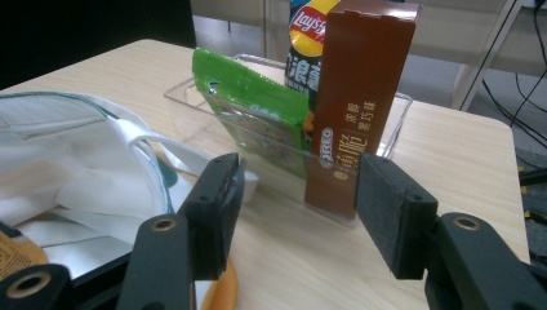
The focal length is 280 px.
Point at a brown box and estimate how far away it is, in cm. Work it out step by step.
Position in the image: (358, 97)
Endpoints: (317, 92), (388, 114)
Apparent size = sqrt((388 - 317)^2 + (114 - 92)^2) = 74 px
Physical size ≈ 5.3 cm
Distance from the camera = focal length * physical size / apparent size = 280 * 5.3 / 74 = 20.1 cm
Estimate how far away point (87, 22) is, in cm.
123.0
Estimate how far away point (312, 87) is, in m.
0.273
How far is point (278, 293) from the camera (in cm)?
23.4
